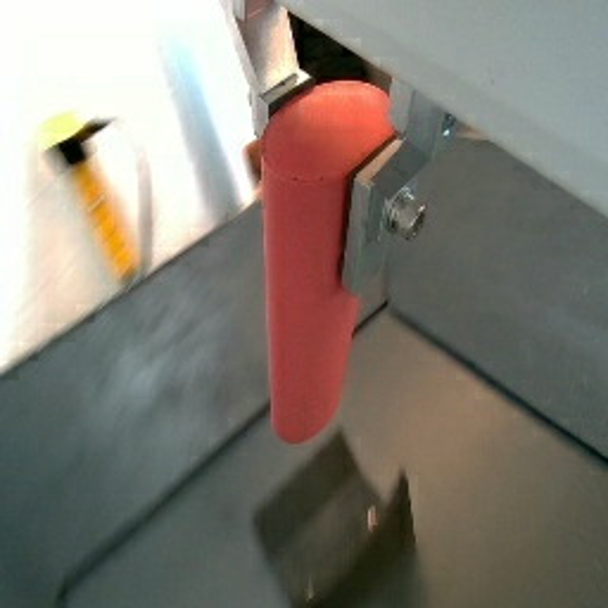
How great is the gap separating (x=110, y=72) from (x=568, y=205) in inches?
23.30

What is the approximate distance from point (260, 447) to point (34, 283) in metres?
0.383

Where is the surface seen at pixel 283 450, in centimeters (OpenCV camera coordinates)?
(-1.6, 13.2, 45.6)

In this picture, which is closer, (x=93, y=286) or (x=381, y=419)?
(x=381, y=419)

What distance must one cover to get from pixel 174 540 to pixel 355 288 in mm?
387

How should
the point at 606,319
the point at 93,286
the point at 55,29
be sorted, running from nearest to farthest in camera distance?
the point at 606,319 < the point at 55,29 < the point at 93,286

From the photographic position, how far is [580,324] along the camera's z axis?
36.9 centimetres

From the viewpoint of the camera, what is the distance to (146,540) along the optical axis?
0.430 meters

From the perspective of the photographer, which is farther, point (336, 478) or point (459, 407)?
point (459, 407)

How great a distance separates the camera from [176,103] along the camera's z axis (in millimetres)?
556

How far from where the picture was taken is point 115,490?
0.443 metres

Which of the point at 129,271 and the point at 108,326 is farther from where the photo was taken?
the point at 129,271

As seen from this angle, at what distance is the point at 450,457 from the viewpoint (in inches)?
15.28

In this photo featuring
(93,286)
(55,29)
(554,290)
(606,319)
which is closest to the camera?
(606,319)

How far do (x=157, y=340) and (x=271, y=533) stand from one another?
245 millimetres

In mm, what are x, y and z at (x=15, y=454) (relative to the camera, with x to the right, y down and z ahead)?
(-329, 130, 430)

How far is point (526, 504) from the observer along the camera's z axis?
33.7 cm

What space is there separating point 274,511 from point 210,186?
0.399 m

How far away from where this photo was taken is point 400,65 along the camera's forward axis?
0.076 metres

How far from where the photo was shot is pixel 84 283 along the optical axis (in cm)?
56.6

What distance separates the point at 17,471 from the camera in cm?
42.6

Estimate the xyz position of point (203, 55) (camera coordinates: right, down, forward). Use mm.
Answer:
(-139, -279, 547)

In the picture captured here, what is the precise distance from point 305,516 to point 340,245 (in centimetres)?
30.1
